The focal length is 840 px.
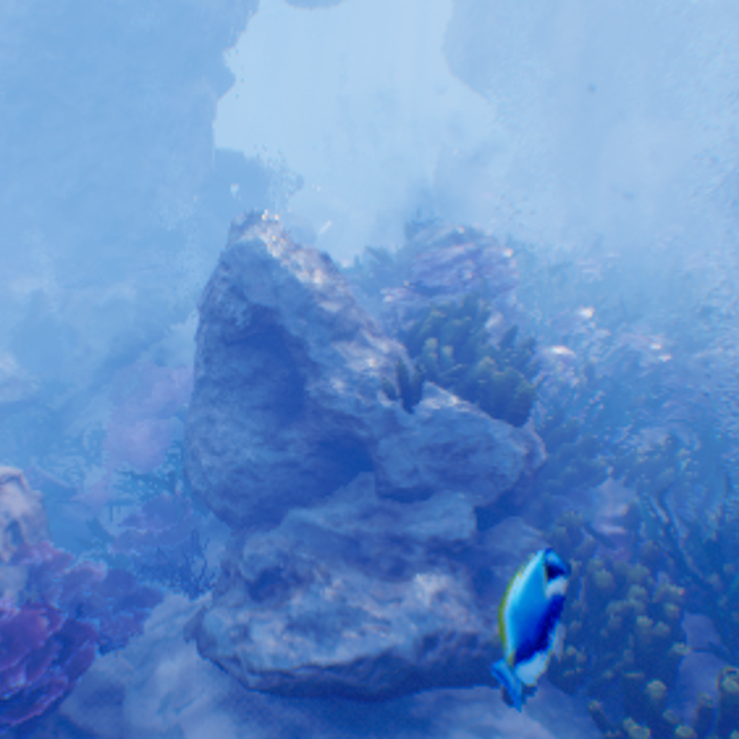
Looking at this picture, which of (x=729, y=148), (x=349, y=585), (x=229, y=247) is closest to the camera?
(x=349, y=585)

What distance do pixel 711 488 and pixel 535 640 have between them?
28.2 ft

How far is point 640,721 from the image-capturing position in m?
7.32

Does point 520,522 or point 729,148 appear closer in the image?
point 520,522

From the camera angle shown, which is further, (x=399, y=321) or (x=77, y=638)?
(x=399, y=321)

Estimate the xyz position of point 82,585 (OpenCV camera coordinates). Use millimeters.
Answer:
(-3496, 2636, 9629)

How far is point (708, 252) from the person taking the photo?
66.9 feet

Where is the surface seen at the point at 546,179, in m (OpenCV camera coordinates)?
(6.28, -7.00, 33.23)

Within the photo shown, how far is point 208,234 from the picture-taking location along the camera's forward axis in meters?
26.6

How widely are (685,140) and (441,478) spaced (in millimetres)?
23278

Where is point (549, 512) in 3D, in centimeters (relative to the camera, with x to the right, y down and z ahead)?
(188, 159, 960)

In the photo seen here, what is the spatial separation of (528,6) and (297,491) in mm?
25273

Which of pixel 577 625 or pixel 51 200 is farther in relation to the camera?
pixel 51 200

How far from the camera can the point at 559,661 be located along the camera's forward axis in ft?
24.9

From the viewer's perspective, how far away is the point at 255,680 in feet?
23.0

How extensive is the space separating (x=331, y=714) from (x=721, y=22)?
27810 millimetres

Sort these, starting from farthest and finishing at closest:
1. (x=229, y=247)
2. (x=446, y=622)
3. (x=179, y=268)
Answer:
1. (x=179, y=268)
2. (x=229, y=247)
3. (x=446, y=622)

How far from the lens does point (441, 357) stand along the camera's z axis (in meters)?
10.2

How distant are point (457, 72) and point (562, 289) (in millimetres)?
17370

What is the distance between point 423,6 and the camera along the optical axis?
7719 cm

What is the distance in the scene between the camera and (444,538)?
832 centimetres

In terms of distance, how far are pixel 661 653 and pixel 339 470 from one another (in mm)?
3820

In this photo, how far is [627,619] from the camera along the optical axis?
796cm
